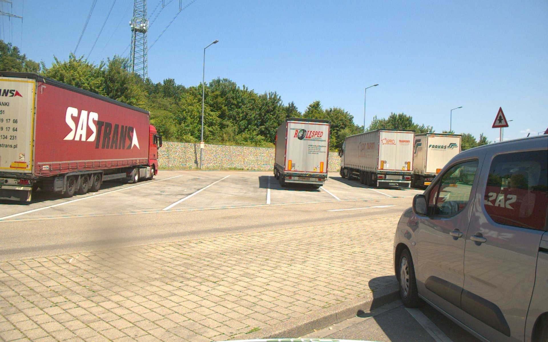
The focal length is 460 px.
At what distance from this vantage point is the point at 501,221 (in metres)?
3.41

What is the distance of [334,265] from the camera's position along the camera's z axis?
6746mm

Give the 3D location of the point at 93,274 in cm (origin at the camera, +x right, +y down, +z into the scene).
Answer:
(-231, 126, 576)

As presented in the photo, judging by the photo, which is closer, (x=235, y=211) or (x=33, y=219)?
(x=33, y=219)

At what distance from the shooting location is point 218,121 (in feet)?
177

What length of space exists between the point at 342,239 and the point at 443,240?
4.70m

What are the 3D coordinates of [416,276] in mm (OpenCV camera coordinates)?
(1518, 1138, 5060)

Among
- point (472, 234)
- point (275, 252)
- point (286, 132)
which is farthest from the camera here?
point (286, 132)

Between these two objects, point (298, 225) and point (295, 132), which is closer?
point (298, 225)

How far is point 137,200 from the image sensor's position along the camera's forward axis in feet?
58.2

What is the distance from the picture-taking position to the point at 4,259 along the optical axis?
274 inches

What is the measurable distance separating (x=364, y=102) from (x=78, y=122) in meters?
55.7

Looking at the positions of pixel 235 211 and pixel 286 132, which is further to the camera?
pixel 286 132

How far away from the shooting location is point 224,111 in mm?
55656

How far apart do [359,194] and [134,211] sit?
1448 cm

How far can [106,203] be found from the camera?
16.4m

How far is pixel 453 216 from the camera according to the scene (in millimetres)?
4221

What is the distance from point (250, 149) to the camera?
177ft

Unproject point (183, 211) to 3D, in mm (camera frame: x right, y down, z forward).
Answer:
(-3185, 1369, 15419)

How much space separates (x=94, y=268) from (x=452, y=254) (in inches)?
175

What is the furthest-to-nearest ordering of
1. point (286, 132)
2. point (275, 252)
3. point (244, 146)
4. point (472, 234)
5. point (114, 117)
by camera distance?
point (244, 146) > point (286, 132) > point (114, 117) > point (275, 252) > point (472, 234)

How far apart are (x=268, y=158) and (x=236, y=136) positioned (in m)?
4.54

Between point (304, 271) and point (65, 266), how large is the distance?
3169mm
